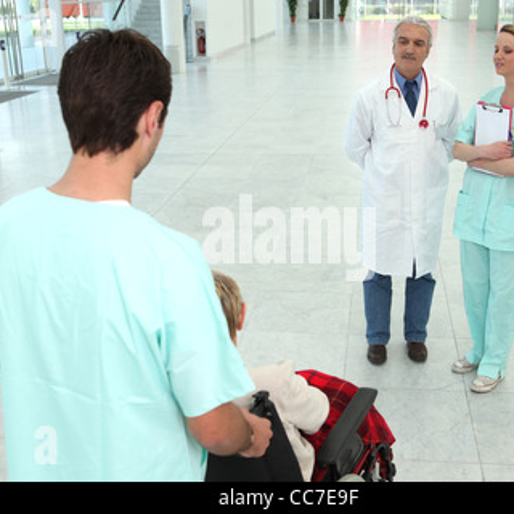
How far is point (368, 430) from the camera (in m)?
2.061
